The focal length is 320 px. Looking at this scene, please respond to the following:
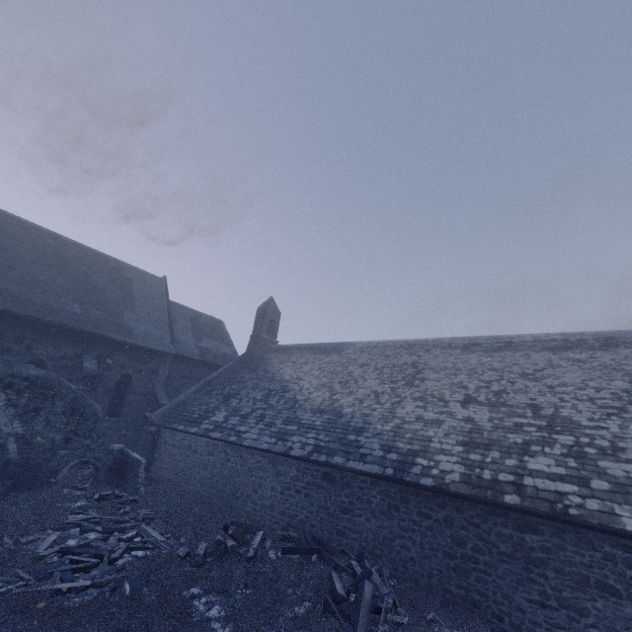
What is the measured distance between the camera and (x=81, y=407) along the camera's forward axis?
1316 centimetres

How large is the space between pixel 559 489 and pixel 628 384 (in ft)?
17.1

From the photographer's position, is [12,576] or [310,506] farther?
[310,506]

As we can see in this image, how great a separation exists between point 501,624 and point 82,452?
15072mm

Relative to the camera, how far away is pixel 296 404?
49.0 ft

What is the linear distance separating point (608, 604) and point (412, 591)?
396cm

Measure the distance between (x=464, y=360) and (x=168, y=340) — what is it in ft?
60.1

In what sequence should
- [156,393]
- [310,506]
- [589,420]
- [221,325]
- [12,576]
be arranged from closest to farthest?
1. [12,576]
2. [589,420]
3. [310,506]
4. [156,393]
5. [221,325]

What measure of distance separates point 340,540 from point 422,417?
189 inches

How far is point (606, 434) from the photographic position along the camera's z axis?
8.55 meters

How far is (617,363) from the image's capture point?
11.2 meters

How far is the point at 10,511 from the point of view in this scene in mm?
9406

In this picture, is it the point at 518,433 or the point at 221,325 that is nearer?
the point at 518,433

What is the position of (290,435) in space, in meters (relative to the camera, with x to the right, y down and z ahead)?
(-1.02, 4.87, 12.84)

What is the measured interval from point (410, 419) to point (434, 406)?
1071 mm

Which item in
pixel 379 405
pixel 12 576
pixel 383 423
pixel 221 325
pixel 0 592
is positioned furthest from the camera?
pixel 221 325

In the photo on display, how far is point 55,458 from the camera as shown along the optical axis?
40.7ft

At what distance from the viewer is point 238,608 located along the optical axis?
6.59 meters

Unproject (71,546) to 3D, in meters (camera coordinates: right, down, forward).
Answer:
(-6.39, 6.03, 8.27)

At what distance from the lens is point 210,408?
17.4m

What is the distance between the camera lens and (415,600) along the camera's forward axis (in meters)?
7.48

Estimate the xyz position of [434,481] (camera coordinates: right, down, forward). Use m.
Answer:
(3.29, 4.61, 8.81)

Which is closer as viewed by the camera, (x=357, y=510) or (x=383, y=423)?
(x=357, y=510)
